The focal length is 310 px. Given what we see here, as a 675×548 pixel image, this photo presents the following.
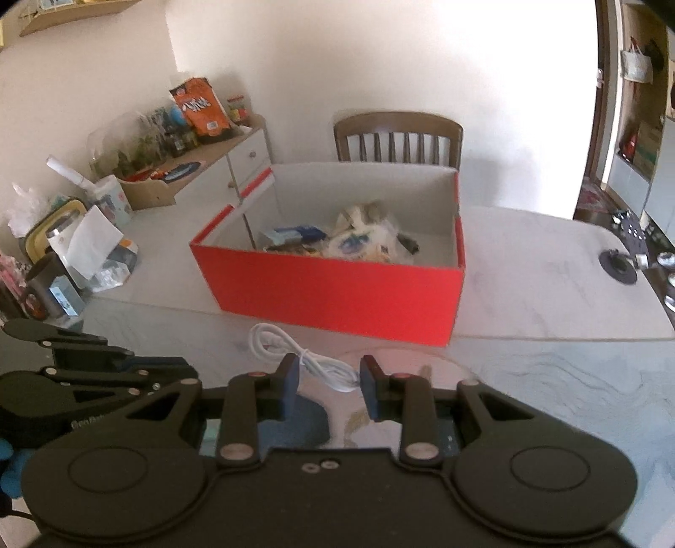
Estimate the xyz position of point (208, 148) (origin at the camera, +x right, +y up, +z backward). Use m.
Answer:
(-0.417, 0.475, -0.945)

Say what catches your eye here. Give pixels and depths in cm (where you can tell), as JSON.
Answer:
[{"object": "white cable", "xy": [295, 350]}, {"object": "wrappers", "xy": [363, 240], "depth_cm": 31.1}, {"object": "worktop", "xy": [549, 380], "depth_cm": 25.6}, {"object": "red cardboard box", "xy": [338, 291], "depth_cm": 29.3}]

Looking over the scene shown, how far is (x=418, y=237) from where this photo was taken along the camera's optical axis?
448 mm

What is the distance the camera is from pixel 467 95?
2.814ft

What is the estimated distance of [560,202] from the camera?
1.01m

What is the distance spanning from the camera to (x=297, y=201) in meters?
0.48

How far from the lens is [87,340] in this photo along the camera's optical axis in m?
0.18

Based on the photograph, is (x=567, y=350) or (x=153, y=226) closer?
(x=567, y=350)

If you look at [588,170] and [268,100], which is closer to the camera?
[268,100]

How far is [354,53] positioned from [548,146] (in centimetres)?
78.0

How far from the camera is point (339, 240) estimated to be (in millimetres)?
332

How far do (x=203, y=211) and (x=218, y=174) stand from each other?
30.9 cm

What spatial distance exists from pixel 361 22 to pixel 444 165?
59.1cm

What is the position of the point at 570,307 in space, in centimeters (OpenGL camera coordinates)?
(30.7, -2.5, -31.6)

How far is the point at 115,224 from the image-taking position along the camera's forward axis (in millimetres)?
632

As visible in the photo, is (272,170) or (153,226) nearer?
(272,170)

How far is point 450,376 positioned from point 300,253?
0.23 m

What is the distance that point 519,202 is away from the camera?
3.527ft
